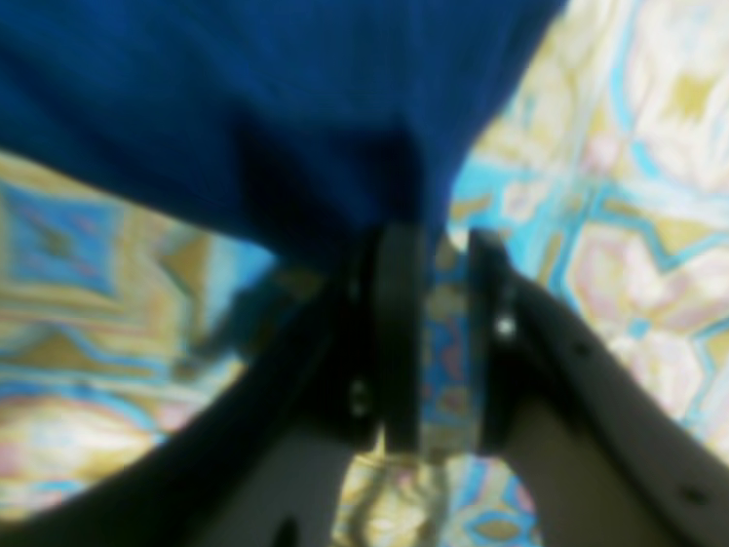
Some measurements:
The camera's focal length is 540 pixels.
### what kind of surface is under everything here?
It's a surface with an ornate multicoloured pattern in cream, light blue, tan and pink.

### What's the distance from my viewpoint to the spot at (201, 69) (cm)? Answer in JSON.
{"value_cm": 13.7}

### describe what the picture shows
A blurry close-up of dark gripper fingers at the edge of a blue cloth, over an ornate patterned surface.

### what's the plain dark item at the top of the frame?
a piece of blue fabric

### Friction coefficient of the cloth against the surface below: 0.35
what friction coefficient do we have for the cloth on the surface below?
The friction coefficient is 0.35.

